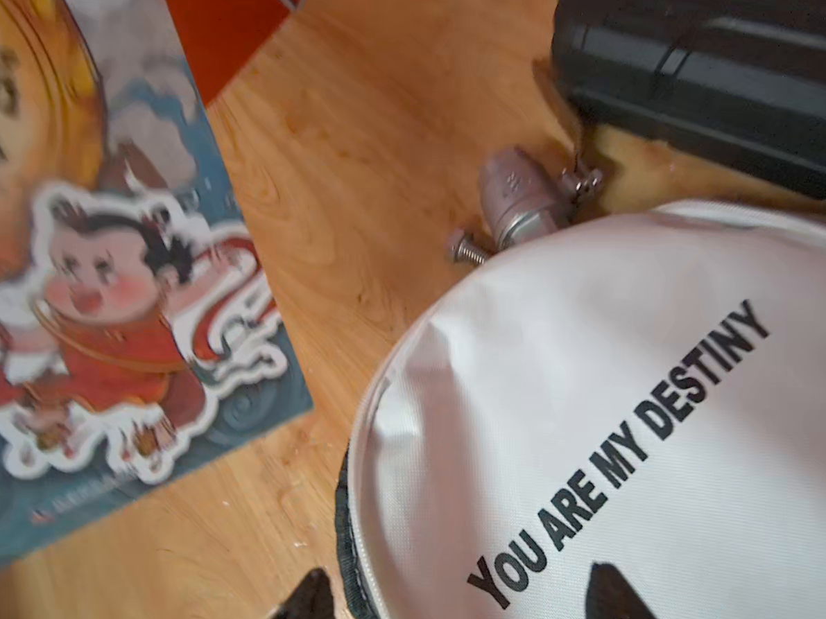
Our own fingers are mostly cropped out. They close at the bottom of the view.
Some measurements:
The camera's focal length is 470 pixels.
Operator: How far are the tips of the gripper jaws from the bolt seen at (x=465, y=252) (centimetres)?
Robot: Approximately 22.3 centimetres.
